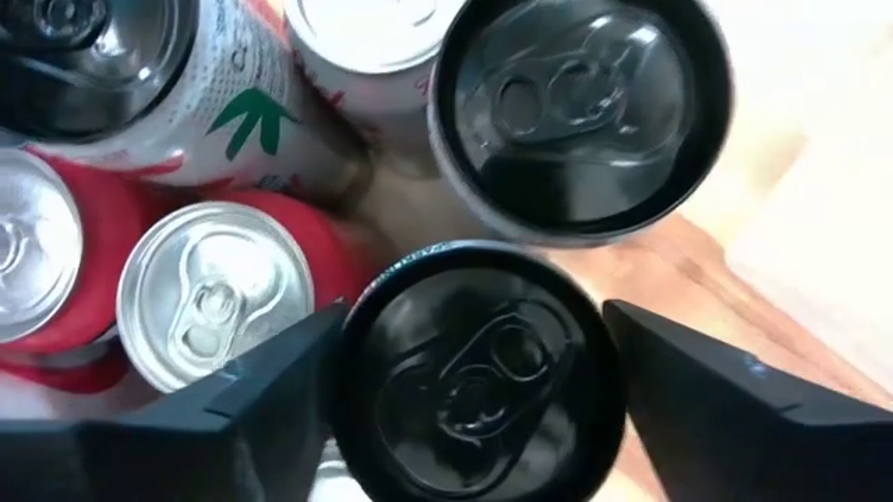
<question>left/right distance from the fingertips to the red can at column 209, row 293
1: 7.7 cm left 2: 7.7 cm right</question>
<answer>1</answer>
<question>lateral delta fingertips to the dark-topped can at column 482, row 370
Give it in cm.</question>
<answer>0.3 cm left</answer>
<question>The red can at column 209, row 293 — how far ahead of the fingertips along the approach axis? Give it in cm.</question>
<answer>1.8 cm</answer>
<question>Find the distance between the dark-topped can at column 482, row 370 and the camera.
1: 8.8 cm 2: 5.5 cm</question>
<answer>1</answer>
